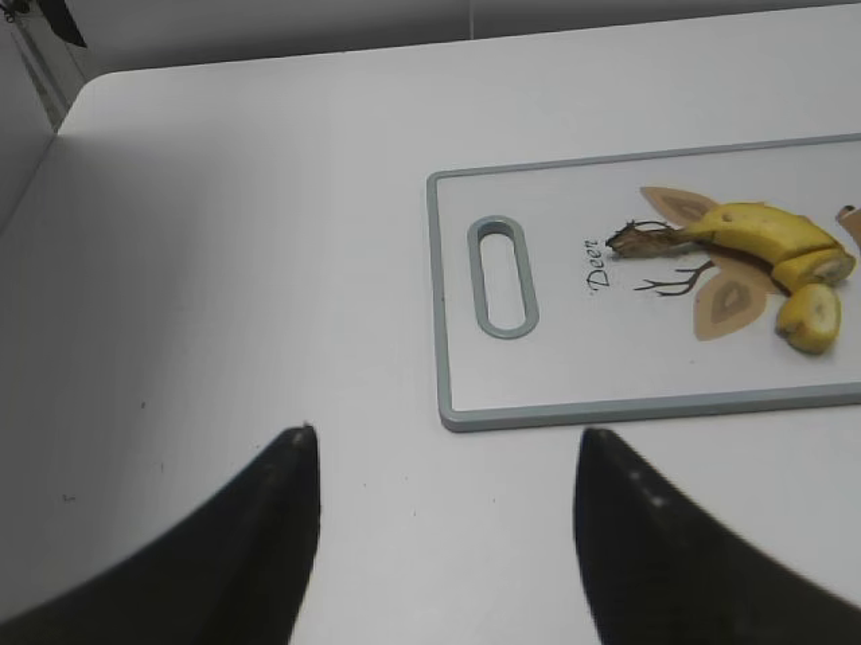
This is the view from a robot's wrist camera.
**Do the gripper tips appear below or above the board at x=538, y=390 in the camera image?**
below

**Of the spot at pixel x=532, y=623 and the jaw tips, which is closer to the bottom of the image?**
the spot at pixel x=532, y=623

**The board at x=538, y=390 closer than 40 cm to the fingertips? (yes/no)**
yes

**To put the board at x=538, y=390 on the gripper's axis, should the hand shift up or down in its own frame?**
down

